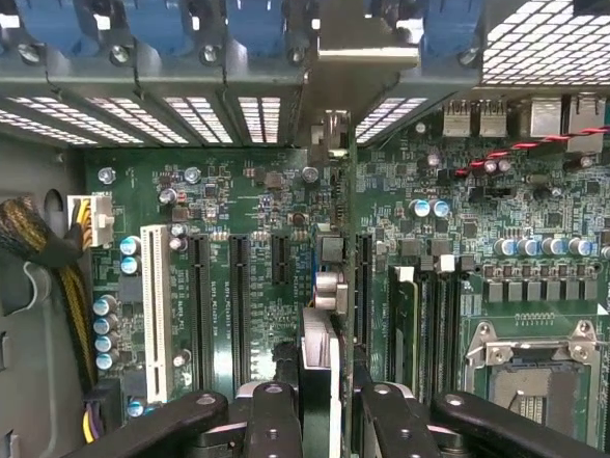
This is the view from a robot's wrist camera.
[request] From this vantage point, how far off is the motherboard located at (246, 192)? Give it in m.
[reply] Maybe 0.204 metres.
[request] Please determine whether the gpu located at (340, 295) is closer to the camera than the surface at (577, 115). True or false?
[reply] true
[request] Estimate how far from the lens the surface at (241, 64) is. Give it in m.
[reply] 0.095 metres.
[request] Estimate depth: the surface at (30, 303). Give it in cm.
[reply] Around 15.2 centimetres.
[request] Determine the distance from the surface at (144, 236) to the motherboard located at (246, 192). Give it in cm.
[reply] Somewhere around 5.3 centimetres.
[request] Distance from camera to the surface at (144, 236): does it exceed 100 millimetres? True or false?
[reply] true
